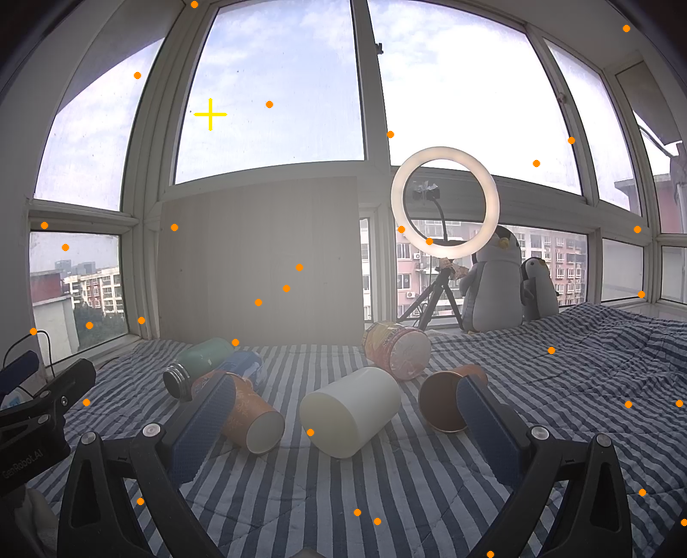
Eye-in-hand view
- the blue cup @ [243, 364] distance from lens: 13.1in
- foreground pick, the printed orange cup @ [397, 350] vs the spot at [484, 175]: The printed orange cup @ [397, 350]
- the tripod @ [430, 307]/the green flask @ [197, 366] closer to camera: The green flask
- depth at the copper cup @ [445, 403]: 10.9in
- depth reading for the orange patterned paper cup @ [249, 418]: 8.6in
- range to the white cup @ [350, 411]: 8.3in
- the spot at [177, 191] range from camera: 24.2in
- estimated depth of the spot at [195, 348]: 14.3in
